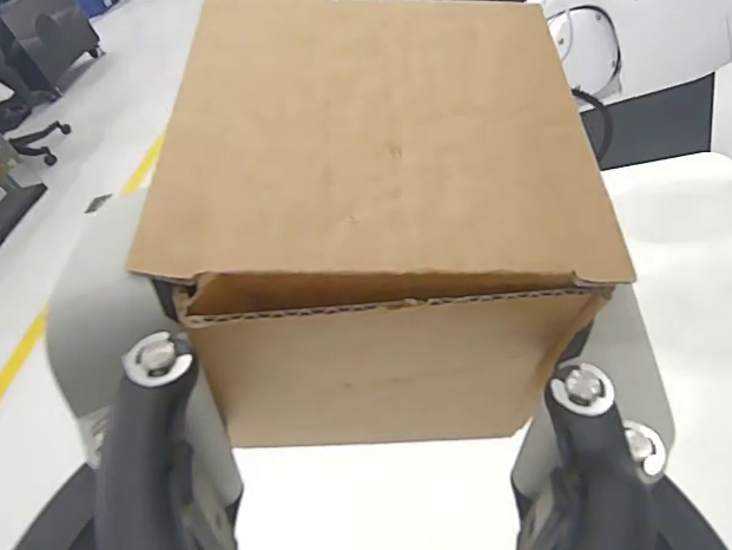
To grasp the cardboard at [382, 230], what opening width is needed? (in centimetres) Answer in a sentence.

The width of the cardboard at [382, 230] is 8.3 centimetres.

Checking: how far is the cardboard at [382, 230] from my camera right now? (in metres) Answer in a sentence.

The distance between the lens and the cardboard at [382, 230] is 0.096 metres.

